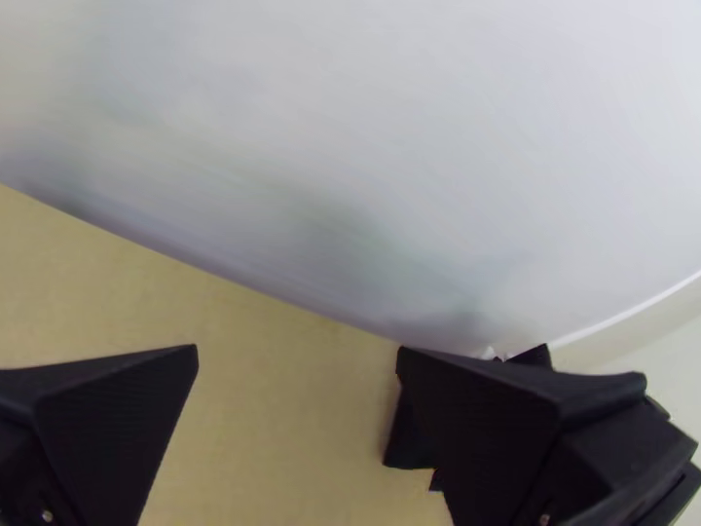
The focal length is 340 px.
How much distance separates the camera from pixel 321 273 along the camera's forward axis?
1.918 feet

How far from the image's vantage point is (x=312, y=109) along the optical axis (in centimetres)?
32.7

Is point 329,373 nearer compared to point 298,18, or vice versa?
point 298,18

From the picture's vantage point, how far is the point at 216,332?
1.342 ft

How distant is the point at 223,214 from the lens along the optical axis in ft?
1.481

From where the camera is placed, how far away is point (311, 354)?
499 millimetres

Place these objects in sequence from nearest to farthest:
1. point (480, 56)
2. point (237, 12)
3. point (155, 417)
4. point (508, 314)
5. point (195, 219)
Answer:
point (155, 417) → point (237, 12) → point (480, 56) → point (195, 219) → point (508, 314)

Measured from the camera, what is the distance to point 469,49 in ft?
0.867

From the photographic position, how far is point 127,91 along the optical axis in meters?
0.269

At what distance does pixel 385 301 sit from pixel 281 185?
1.160ft

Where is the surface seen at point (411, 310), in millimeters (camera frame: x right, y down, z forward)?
(132, 100, 711)

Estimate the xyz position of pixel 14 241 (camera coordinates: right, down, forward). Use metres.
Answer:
(-0.402, -0.030, 0.251)

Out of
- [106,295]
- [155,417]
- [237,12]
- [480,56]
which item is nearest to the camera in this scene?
[155,417]

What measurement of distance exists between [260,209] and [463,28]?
0.345 meters

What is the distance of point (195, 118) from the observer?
0.318 m

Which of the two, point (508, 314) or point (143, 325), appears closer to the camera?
point (143, 325)

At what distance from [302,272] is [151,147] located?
0.329 m

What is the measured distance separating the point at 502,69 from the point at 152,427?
38.3cm

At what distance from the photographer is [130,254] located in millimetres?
366

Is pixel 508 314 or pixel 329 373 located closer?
pixel 329 373

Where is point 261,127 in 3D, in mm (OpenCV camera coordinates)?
(-94, -151, 340)

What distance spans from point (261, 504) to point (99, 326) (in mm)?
301

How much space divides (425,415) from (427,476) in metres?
0.606
